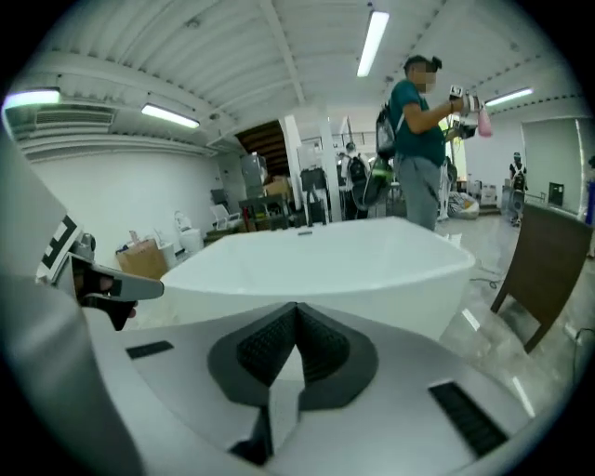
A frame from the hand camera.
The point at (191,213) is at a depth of 3.25 m.
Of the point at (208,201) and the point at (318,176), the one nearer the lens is the point at (318,176).
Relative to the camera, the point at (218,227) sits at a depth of 2.85 m.
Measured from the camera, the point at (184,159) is 2.87 m away.
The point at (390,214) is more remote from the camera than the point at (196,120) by 1.10 m.
